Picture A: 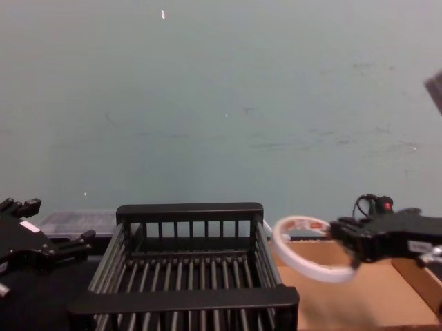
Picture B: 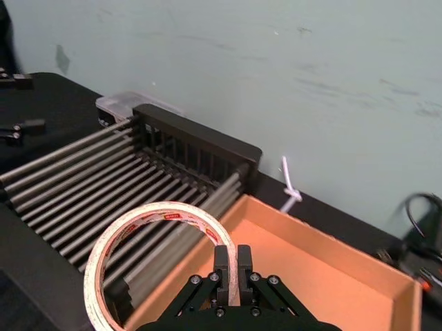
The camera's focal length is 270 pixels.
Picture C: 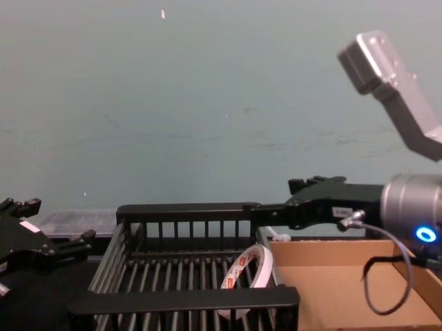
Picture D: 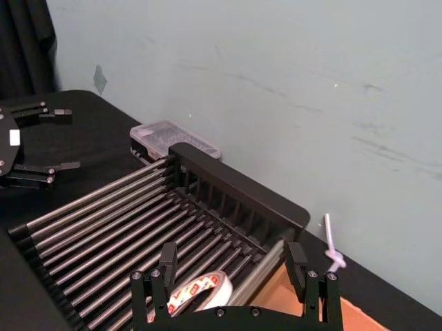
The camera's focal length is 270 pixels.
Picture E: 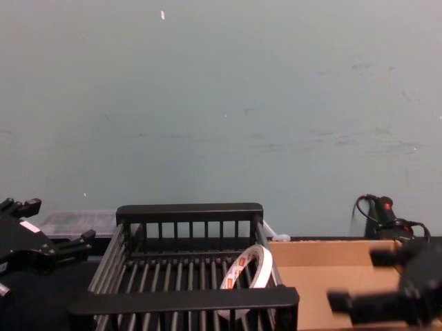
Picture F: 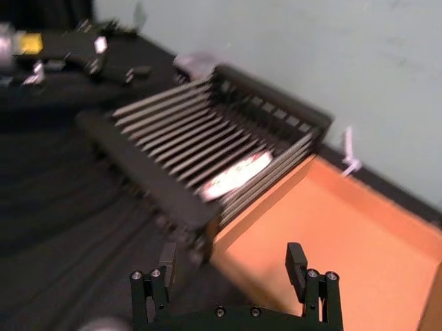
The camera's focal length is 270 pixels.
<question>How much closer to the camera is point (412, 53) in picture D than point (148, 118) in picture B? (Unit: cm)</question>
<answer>14.6 cm</answer>
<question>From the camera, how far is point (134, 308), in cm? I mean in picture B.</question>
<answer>22.3 cm</answer>
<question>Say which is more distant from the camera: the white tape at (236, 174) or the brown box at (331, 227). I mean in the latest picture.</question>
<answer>The brown box</answer>
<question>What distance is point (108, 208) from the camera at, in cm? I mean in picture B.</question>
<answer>34.6 cm</answer>
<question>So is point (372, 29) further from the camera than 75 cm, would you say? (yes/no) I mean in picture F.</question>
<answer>No</answer>
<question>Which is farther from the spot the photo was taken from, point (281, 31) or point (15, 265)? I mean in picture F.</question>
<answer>Point (281, 31)</answer>
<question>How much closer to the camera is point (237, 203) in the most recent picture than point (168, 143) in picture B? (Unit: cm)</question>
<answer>14.9 cm</answer>
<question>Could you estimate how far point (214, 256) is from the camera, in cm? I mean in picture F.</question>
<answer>28.7 cm</answer>
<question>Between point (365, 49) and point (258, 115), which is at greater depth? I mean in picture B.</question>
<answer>Point (258, 115)</answer>
